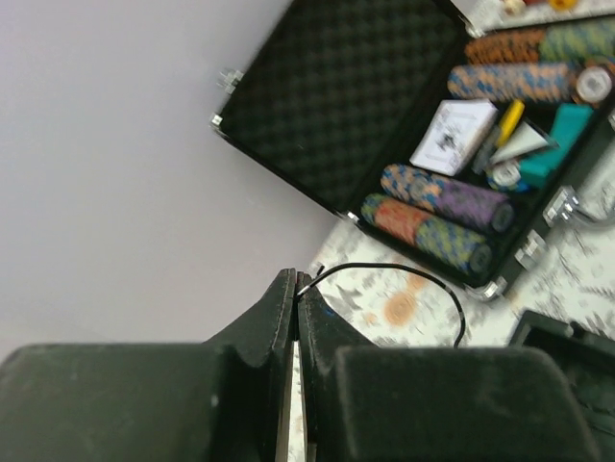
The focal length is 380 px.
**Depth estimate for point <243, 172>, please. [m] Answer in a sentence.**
By my estimate, point <243, 172> is 0.498 m from the camera.

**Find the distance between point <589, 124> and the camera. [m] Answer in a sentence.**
Looking through the camera, point <589, 124> is about 0.314 m away.

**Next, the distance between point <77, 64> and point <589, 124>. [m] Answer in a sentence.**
In the real scene, point <77, 64> and point <589, 124> are separated by 0.486 m, point to point.

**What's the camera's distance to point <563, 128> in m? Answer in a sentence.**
Point <563, 128> is at a depth of 0.340 m.

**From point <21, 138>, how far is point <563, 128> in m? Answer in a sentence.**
A string stretched from point <21, 138> to point <563, 128> would measure 0.529 m.

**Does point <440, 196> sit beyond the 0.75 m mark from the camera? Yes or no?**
No

